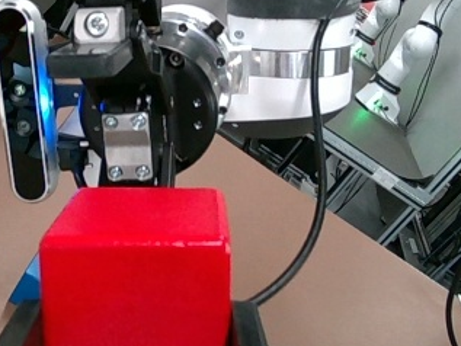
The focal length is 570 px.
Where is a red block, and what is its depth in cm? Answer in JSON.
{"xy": [135, 260], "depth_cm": 14.0}
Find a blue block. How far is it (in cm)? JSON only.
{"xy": [26, 285], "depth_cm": 64.0}
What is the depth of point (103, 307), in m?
0.141
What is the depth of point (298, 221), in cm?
123.7
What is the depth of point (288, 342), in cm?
86.9
